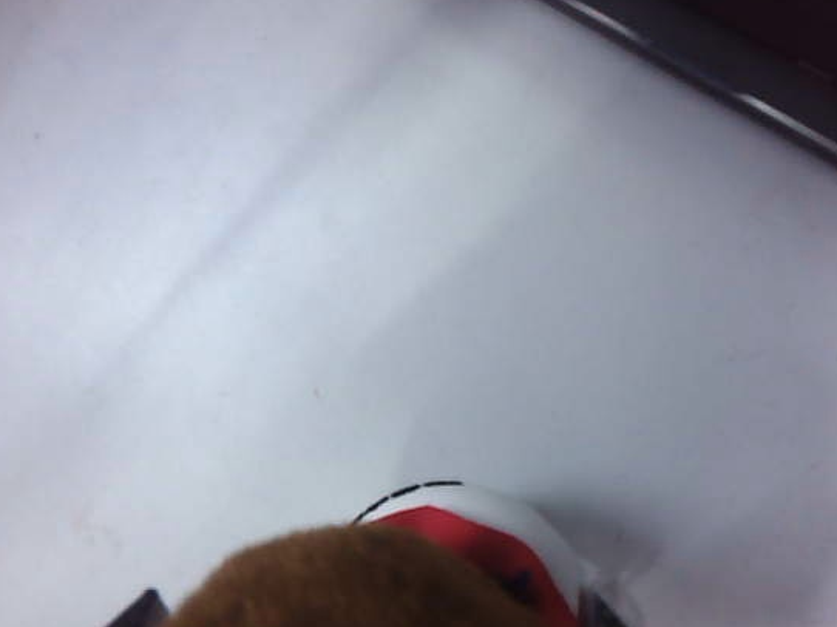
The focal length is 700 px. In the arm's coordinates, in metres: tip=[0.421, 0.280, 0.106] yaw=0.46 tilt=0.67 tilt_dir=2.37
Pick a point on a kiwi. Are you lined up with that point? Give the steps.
Kiwi: pixel (352, 620)
Going straight down, the gripper lands at: (371, 595)
Offset right in the image ~ 0.007 m (measured in the arm's xy plane; from this camera angle, the point appears left of the landing spot)
Offset up in the image ~ 0.004 m
Image right, in the arm's axes = (cos(yaw), sin(yaw)) = (cos(0.46), sin(0.46)) = (0.896, 0.444)
Image up, in the arm's axes = (-sin(yaw), cos(yaw)) = (-0.444, 0.896)
Move = offset right * image right + offset up * image up = 0.007 * (0.896, 0.444) + 0.004 * (-0.444, 0.896) = (0.004, 0.007) m
Target = tip + move = (0.421, 0.280) + (0.004, 0.007) = (0.425, 0.287) m
Length of the move = sqrt(0.004**2 + 0.007**2) = 0.008 m
Lined up (within 0.02 m)? 0.008 < 0.02, so yes
